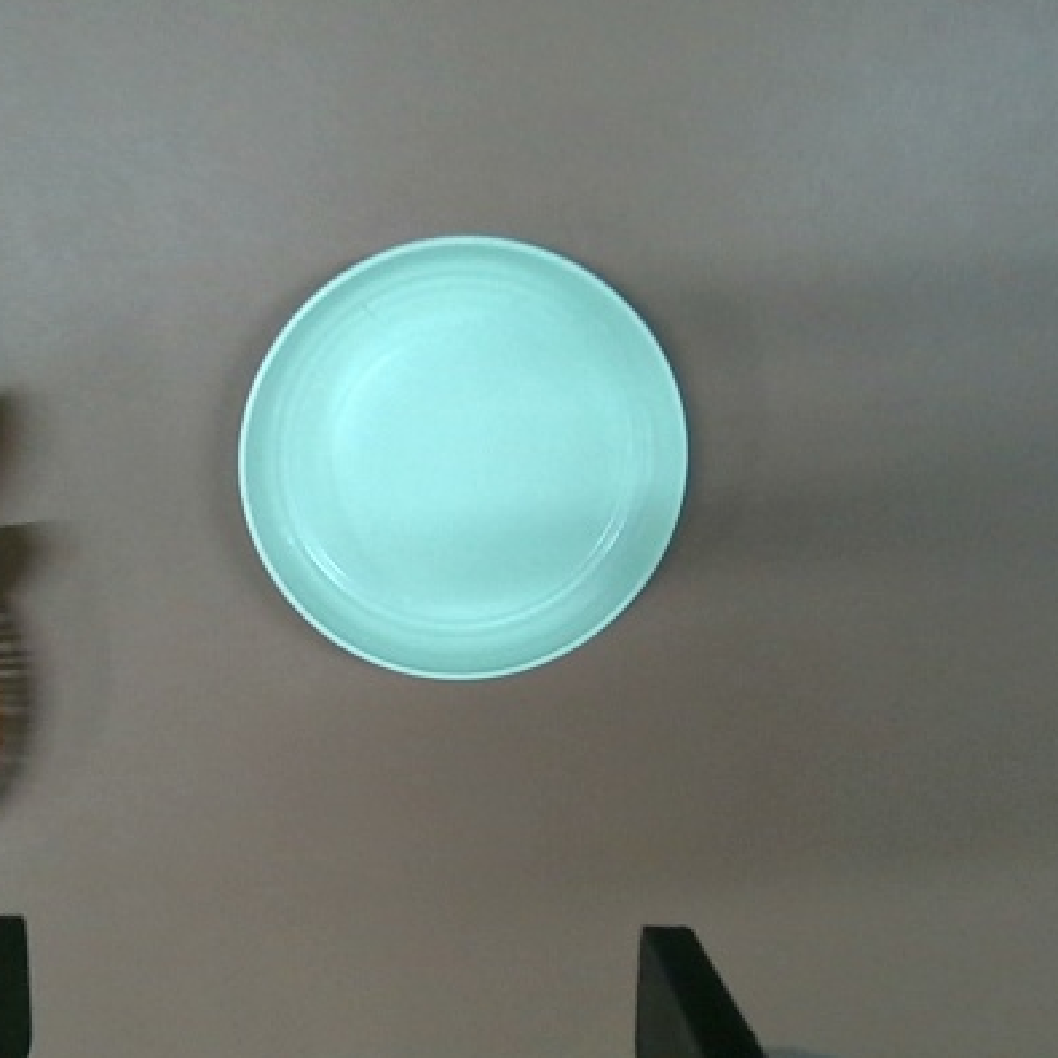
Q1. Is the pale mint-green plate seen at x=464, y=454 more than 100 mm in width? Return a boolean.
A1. True

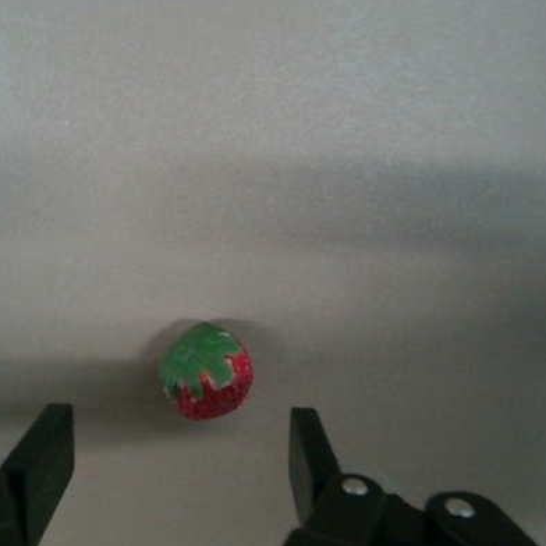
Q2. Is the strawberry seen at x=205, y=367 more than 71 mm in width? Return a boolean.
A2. False

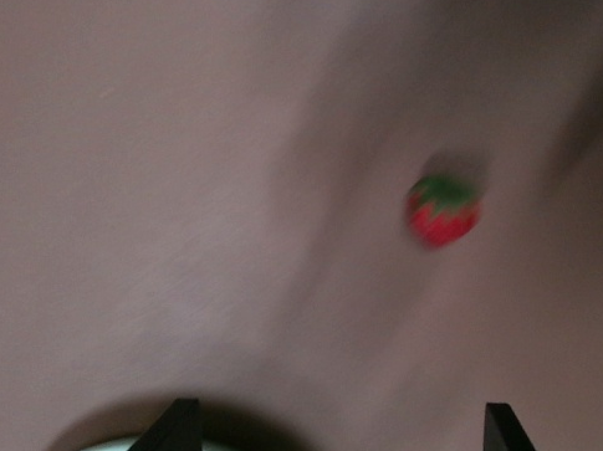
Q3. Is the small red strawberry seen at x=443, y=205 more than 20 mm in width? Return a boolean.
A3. True

